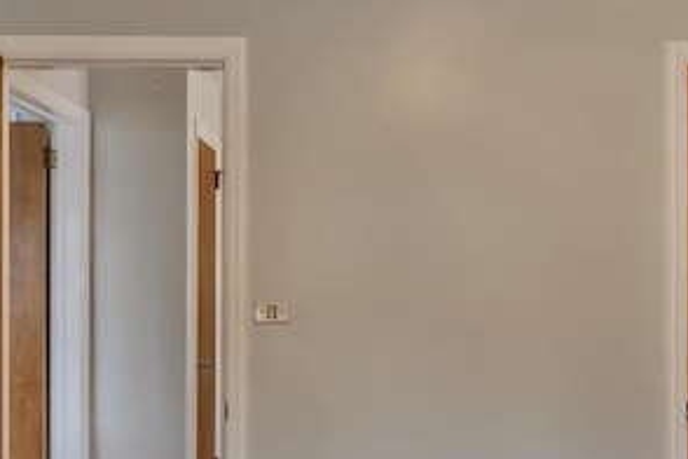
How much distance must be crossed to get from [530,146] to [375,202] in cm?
54

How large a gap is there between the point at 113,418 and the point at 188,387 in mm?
377

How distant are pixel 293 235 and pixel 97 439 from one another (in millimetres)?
1736

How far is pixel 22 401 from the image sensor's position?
3.43 metres

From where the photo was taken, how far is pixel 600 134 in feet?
8.15

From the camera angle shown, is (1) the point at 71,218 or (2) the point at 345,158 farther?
(1) the point at 71,218

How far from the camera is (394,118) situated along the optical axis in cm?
251

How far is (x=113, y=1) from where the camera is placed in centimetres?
256

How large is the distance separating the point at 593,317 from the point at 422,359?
1.90 ft

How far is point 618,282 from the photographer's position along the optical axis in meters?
2.45

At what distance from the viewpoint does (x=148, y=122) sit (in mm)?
3645

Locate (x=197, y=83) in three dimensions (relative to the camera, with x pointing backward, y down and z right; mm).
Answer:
(-3783, -700, -706)

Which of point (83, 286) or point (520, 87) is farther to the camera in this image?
point (83, 286)

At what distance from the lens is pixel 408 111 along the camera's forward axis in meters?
2.51

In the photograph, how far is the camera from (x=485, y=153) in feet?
8.16

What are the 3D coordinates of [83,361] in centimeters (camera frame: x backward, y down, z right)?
(-346, 61, -119)

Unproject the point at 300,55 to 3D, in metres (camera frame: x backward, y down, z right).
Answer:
(-2.53, -0.56, -0.14)

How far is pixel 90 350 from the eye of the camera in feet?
11.5

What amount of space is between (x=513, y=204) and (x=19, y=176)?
2.27 metres

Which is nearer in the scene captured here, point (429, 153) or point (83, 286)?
point (429, 153)

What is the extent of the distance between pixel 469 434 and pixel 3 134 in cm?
181
